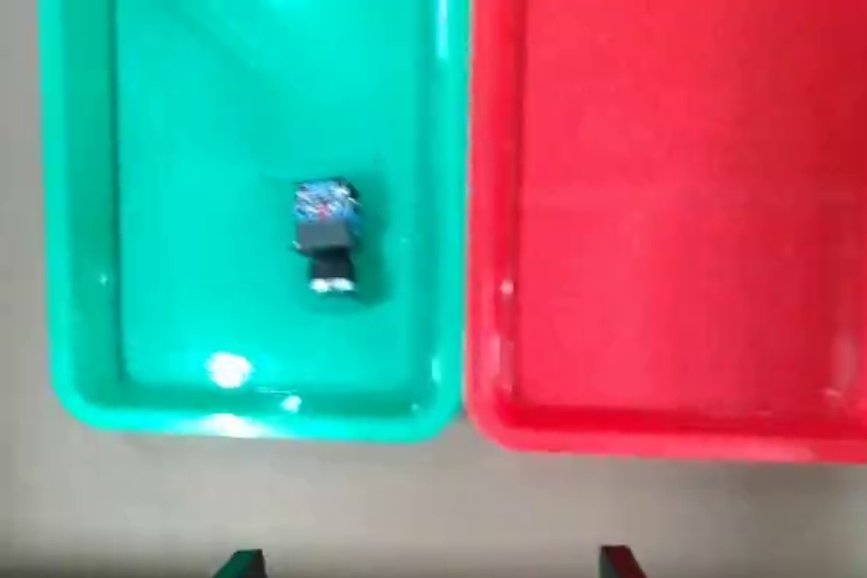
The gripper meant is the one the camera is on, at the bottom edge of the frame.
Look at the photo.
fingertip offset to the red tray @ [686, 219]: 5.5 inches to the right, 4.5 inches up, 7.9 inches forward
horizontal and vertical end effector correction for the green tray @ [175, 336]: 7.5 inches to the left, 1.6 inches up
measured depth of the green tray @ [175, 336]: 14.9 inches
